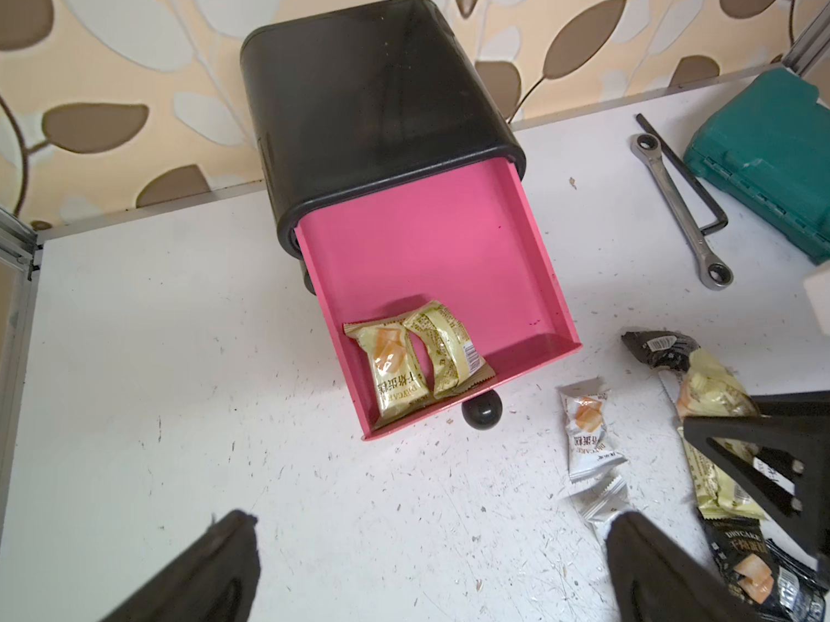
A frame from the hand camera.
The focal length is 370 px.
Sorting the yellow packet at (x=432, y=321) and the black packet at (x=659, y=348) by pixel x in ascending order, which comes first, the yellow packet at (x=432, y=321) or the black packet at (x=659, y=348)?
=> the yellow packet
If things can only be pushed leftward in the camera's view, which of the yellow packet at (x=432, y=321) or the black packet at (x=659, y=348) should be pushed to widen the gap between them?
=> the yellow packet
